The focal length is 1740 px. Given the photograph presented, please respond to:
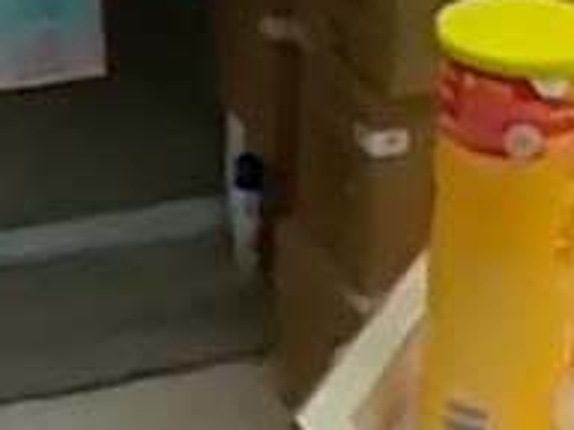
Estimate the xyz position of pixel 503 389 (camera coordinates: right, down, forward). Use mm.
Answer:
(93, 76, 745)

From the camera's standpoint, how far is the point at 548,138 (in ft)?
2.258

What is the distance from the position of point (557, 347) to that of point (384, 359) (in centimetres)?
9.4

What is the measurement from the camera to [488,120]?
685 mm

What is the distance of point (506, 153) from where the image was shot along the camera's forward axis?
0.688 m

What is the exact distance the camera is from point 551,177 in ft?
2.295

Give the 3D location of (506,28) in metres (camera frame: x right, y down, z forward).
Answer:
(0.088, -0.076, 0.697)

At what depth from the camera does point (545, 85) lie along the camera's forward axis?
680 millimetres

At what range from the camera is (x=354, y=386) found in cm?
78.1

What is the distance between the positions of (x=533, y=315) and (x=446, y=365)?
0.047m

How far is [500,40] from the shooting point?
69.0cm

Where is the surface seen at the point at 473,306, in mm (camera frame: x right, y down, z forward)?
(79, 39, 736)

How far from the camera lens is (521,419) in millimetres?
758

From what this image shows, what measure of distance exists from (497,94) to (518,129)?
0.057 feet

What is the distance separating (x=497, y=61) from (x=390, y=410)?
0.208 metres

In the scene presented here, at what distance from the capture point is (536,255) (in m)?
0.712
